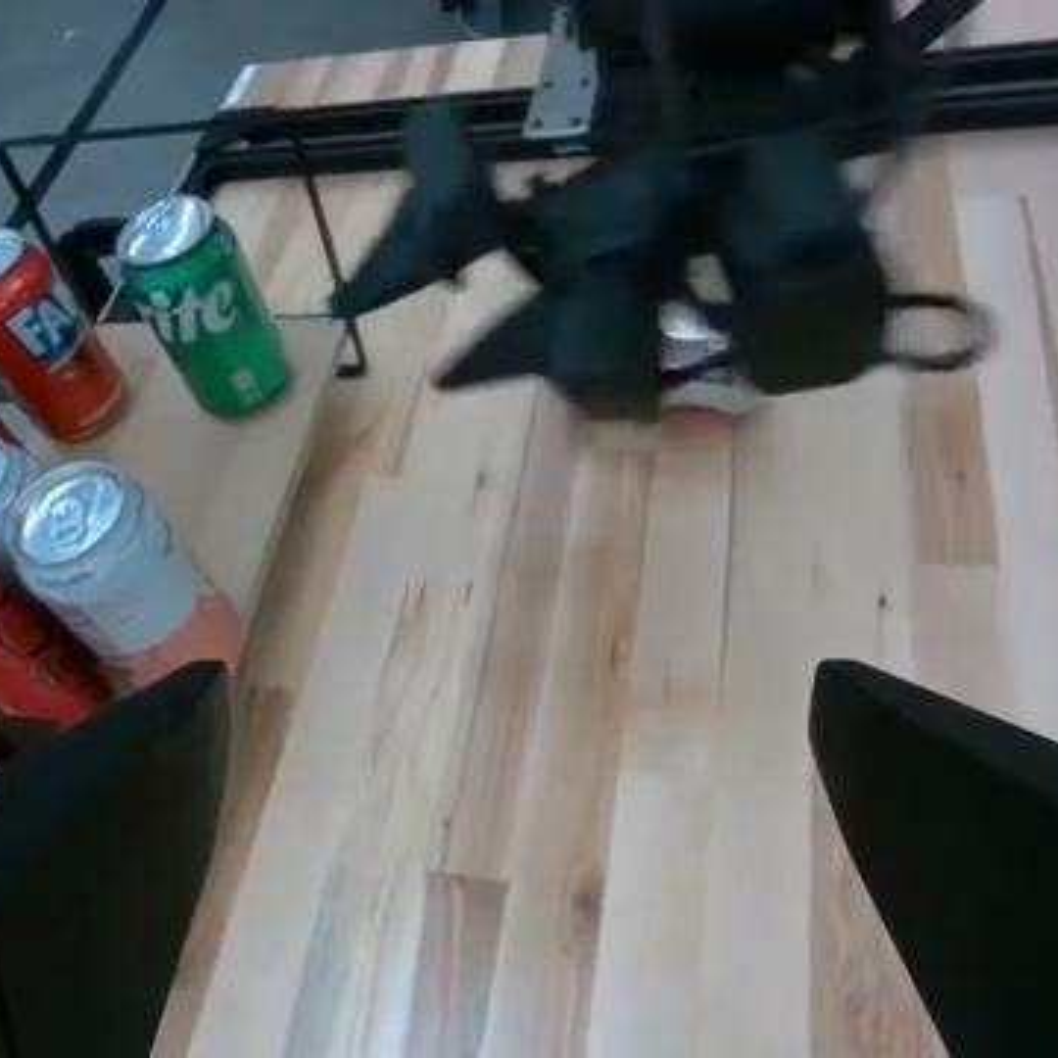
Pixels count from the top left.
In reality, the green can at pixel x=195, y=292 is 6 centimeters wide.
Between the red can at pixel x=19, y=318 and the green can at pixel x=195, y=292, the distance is 10 centimeters.
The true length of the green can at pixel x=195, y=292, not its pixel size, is 13 centimeters.
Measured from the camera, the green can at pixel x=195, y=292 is 52 centimeters away.
